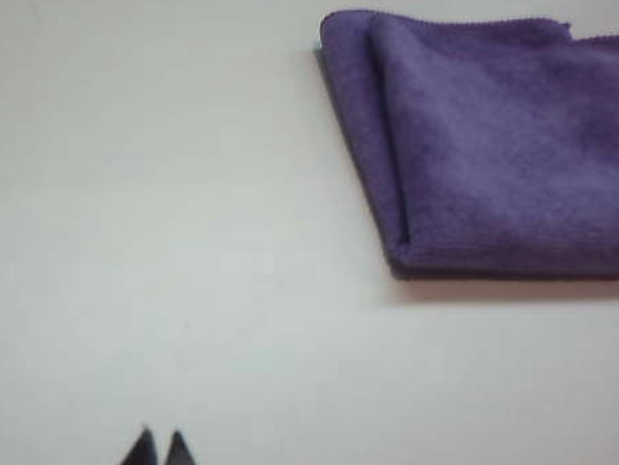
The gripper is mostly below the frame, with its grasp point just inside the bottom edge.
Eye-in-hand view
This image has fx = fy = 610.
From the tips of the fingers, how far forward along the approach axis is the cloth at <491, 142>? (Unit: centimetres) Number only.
18
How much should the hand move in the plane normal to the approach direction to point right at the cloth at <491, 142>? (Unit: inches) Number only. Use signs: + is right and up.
(+5, -1)
